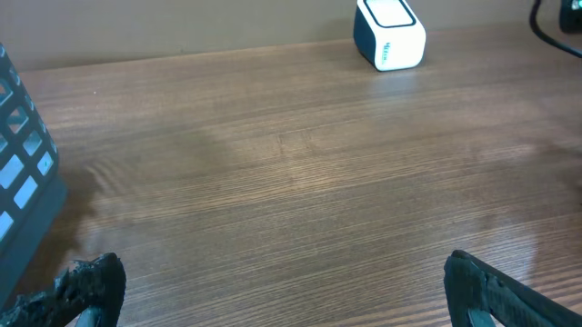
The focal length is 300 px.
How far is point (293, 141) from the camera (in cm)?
35.9
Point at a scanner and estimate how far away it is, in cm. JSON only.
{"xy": [389, 34], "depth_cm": 45.6}
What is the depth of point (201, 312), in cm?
21.6
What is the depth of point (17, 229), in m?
0.223
